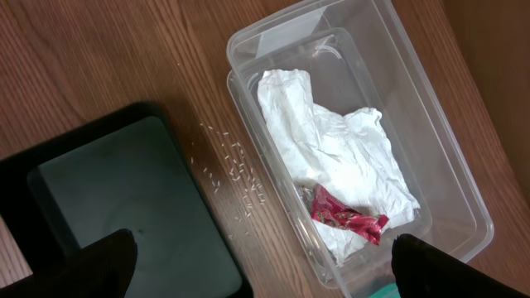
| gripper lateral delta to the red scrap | Right by 100 millimetres. |
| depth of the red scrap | 342 millimetres. |
